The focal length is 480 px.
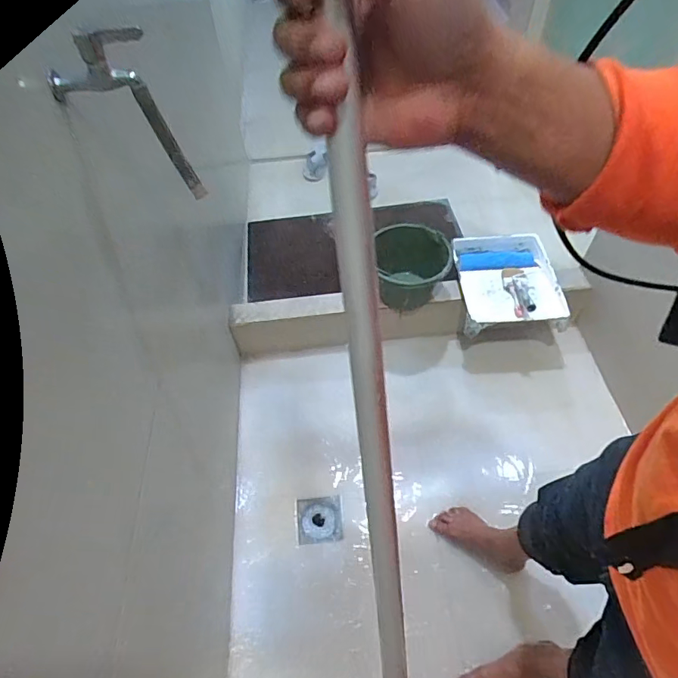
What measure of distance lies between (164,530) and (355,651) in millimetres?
575

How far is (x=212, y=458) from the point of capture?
1.42 metres

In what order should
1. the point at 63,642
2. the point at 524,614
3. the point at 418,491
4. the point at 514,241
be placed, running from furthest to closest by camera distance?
the point at 514,241 → the point at 418,491 → the point at 524,614 → the point at 63,642

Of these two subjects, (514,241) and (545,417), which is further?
(514,241)

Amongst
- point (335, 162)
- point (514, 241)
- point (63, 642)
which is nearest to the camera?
point (335, 162)

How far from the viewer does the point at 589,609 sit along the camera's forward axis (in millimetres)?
1071

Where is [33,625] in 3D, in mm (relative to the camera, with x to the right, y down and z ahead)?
(-654, 613, 1019)

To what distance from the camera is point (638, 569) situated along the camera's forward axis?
34.0 centimetres

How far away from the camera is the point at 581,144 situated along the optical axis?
0.981 ft

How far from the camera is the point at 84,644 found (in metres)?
1.06

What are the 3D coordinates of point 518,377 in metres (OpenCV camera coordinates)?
(0.583, 0.126, 1.545)

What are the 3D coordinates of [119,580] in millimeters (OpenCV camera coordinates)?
(-534, 590, 1161)

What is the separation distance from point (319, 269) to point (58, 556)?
137.6 cm

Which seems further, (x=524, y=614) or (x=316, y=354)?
(x=316, y=354)

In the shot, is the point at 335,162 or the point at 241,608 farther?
the point at 241,608

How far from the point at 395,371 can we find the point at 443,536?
0.52 m

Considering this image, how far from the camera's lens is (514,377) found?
60.78 inches

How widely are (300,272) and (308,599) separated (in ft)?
4.23

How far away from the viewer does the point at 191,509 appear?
1337 millimetres

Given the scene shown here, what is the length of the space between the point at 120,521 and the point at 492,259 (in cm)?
136.6

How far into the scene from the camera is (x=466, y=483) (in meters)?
1.35

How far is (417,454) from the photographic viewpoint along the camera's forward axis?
140.7cm

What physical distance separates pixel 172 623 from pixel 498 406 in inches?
42.79
